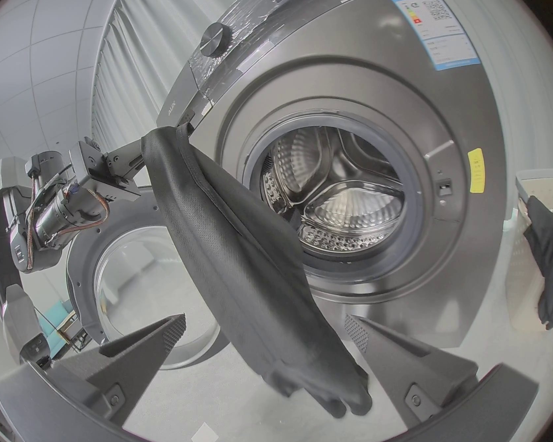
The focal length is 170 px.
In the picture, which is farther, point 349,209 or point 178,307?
point 349,209

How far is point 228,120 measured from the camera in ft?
0.891

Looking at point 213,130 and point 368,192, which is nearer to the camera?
point 213,130

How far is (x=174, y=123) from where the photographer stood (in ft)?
1.021

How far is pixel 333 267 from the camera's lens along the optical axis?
14.51 inches

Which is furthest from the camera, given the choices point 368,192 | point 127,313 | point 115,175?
point 368,192

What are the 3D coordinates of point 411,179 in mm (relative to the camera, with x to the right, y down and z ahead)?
(177, -56, 190)

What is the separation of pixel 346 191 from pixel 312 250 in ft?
0.822

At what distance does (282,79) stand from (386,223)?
0.504 meters

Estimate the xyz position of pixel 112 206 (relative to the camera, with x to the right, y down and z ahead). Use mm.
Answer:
(-318, -33, 247)

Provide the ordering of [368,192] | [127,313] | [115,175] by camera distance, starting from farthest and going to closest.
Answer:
[368,192] > [127,313] > [115,175]

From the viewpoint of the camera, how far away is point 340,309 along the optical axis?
0.388 meters

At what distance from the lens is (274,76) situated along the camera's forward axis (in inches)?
7.87

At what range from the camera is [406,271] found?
0.835 ft

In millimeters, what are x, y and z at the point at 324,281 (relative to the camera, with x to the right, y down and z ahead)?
(112, 137, 370)

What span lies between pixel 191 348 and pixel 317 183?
615 millimetres

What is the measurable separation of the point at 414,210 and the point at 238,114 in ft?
1.015

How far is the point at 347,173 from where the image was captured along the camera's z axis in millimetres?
506

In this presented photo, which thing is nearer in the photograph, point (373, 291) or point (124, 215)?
point (124, 215)

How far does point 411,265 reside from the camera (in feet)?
0.802

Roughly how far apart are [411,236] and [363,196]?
32.2cm

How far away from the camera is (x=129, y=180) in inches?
6.86

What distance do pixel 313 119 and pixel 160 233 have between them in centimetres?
34.1
